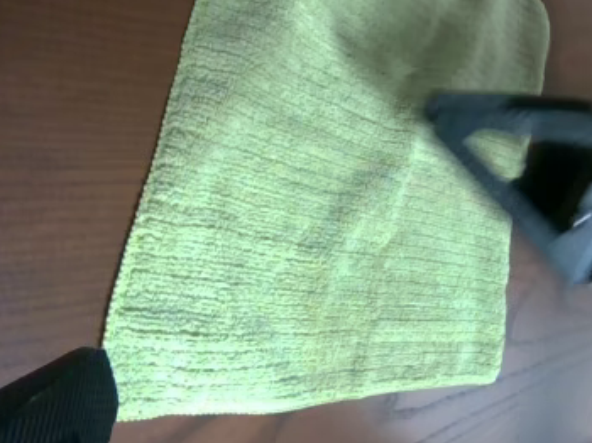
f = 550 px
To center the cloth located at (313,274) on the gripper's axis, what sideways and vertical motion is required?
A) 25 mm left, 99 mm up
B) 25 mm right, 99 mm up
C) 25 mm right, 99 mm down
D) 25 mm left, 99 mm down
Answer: D
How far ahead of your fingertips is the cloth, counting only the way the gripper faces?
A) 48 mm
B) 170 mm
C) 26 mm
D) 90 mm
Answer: B
